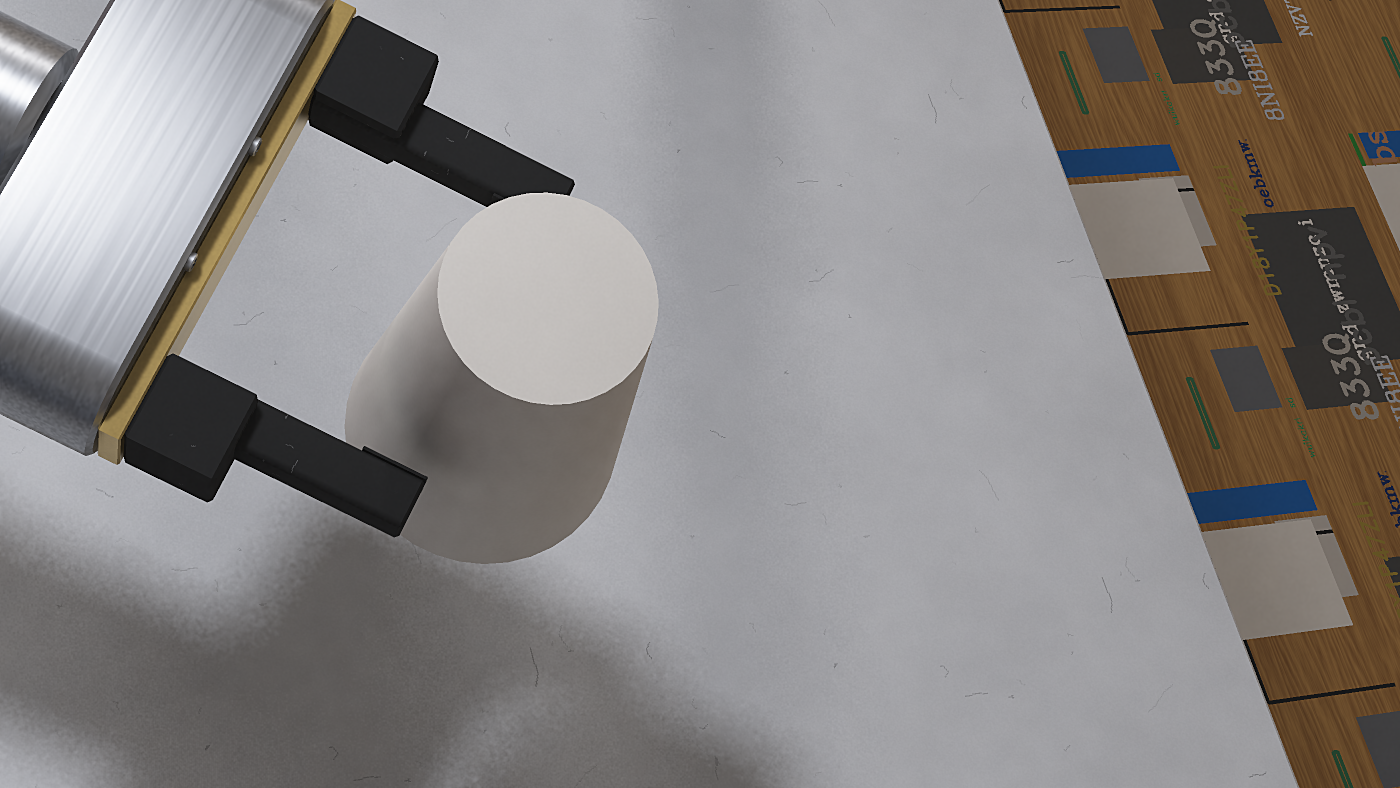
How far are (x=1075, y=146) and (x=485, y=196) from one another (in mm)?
1326

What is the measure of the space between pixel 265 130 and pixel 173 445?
84 mm

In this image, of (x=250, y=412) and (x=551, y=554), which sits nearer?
(x=250, y=412)

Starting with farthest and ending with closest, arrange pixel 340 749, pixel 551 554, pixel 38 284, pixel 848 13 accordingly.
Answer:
pixel 848 13, pixel 551 554, pixel 340 749, pixel 38 284

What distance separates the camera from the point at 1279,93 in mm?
2060

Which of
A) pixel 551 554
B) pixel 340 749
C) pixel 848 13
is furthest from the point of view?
pixel 848 13

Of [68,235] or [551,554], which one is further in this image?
[551,554]

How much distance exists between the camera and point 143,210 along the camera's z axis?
659mm

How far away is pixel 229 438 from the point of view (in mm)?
655

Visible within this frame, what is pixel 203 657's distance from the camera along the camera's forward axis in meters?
0.873

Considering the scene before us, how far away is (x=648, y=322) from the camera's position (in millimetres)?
638

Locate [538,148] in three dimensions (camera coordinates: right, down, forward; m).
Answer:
(-0.059, -0.090, 1.015)

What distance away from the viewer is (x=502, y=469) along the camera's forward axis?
0.665m

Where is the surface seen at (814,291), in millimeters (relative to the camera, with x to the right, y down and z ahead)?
(42, -38, 1015)

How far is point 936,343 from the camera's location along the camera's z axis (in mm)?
1017

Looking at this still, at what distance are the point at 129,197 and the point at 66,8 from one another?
35.5cm

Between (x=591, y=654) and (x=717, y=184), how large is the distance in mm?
206

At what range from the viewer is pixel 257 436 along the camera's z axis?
2.171 feet

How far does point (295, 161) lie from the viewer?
0.982 metres

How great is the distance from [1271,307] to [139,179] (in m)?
1.395

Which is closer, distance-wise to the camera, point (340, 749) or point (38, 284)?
point (38, 284)

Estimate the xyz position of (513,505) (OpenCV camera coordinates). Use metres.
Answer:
(-0.047, 0.028, 0.688)

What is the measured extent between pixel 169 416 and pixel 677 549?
0.315 m
